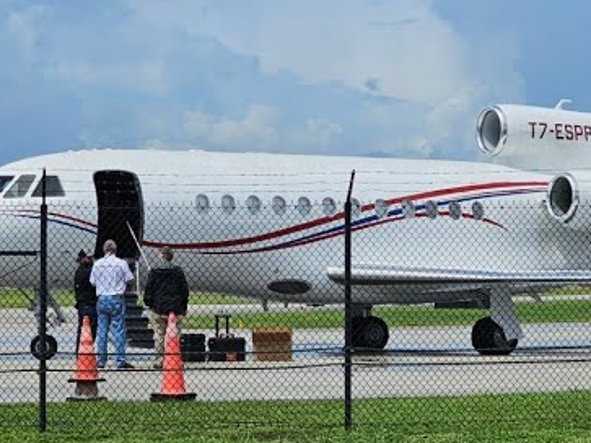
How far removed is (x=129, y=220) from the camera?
1031 inches

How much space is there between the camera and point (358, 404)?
16.9m

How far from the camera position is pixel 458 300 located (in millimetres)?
28626

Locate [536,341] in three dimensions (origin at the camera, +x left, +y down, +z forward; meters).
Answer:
(-4.85, 2.41, 32.48)

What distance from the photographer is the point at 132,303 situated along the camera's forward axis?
86.1 ft

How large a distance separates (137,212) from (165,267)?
480 cm

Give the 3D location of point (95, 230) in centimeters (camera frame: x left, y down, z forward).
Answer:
(317, 14, 2567)

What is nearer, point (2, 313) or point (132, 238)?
point (132, 238)

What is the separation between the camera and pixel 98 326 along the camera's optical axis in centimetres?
2164

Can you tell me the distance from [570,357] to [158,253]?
282 inches

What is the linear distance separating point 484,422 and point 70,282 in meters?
12.0

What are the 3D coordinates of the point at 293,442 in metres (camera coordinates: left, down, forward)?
(0.01, 1.87, 13.70)

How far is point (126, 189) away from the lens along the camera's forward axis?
2616cm

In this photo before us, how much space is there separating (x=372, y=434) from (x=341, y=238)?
1373cm

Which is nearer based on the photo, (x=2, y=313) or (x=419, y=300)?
(x=419, y=300)

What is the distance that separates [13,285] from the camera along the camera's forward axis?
82.1ft

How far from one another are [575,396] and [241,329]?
17344 millimetres

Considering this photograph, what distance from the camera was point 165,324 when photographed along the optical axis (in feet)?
75.0

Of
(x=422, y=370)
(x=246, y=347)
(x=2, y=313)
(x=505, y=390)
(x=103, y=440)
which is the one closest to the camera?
(x=103, y=440)

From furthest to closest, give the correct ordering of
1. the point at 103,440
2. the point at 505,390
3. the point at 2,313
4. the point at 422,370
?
the point at 2,313 → the point at 422,370 → the point at 505,390 → the point at 103,440

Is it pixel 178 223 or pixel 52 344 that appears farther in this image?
pixel 178 223

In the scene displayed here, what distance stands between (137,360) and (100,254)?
235 centimetres

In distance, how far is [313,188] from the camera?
27.7 m
